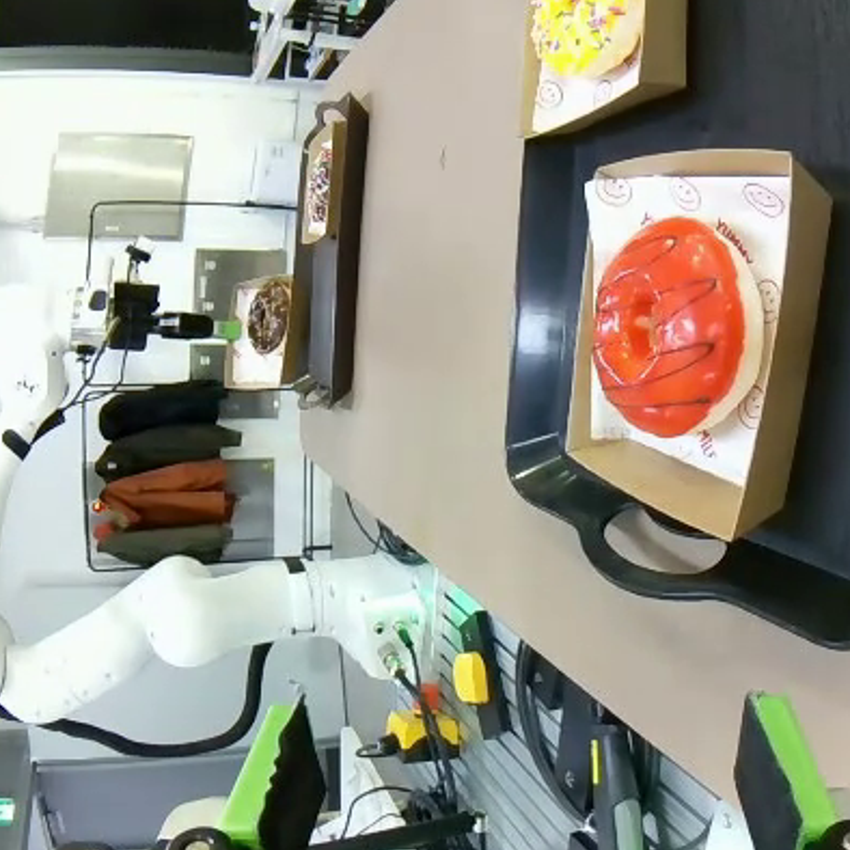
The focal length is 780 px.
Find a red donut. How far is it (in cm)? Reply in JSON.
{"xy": [676, 318], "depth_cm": 30.0}
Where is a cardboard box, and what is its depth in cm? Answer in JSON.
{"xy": [710, 503], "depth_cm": 31.5}
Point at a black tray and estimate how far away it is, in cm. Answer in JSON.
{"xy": [812, 55], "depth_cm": 26.6}
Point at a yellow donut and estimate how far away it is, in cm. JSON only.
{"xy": [590, 5], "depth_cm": 34.7}
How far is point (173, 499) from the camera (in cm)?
412.6
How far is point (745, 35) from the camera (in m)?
0.297
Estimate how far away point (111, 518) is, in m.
3.996
